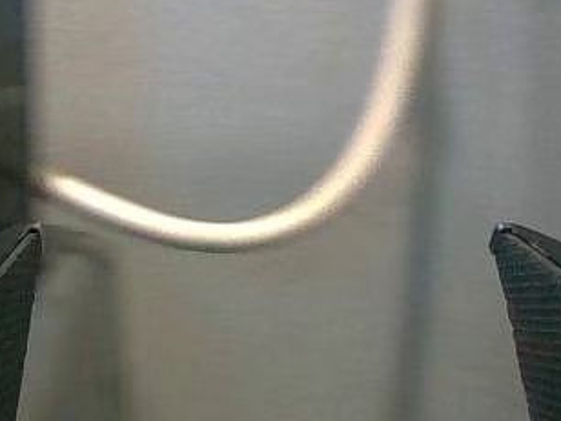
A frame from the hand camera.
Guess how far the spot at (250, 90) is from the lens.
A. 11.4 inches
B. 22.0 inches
B.

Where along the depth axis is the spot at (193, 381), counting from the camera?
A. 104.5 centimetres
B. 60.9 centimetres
B.

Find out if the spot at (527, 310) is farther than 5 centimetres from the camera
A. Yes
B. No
A.

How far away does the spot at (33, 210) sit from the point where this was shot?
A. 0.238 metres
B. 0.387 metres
B.

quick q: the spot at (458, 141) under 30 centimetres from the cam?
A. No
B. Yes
A.

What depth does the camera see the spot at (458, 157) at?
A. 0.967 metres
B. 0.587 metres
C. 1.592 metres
B.

